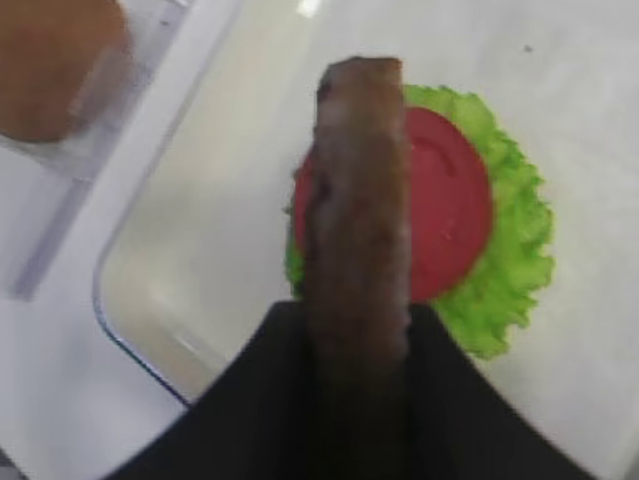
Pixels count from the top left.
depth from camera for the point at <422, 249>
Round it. 31 cm
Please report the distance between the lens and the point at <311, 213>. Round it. 11 cm
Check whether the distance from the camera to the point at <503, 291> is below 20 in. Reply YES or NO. YES
